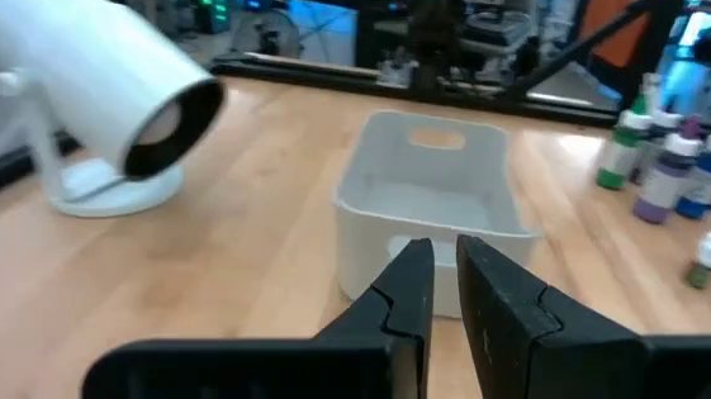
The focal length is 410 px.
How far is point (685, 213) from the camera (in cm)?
46.7
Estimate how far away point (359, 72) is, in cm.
77.4
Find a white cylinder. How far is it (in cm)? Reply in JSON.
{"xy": [126, 84], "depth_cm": 29.3}
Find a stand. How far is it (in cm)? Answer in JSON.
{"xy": [89, 191], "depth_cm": 34.8}
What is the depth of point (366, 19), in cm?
110.4
